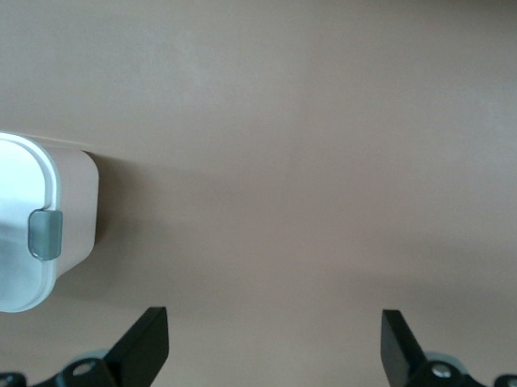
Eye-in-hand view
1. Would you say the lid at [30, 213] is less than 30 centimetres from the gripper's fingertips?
Nope.
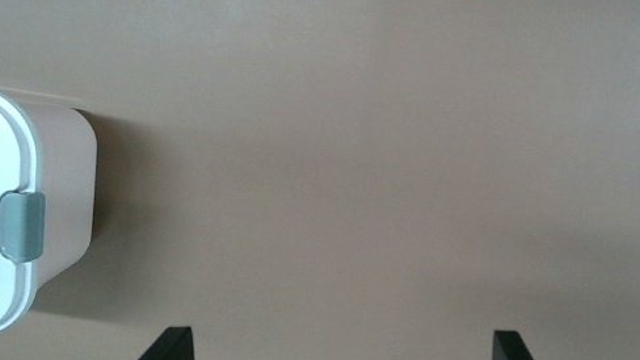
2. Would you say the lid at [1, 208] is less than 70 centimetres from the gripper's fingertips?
Yep.
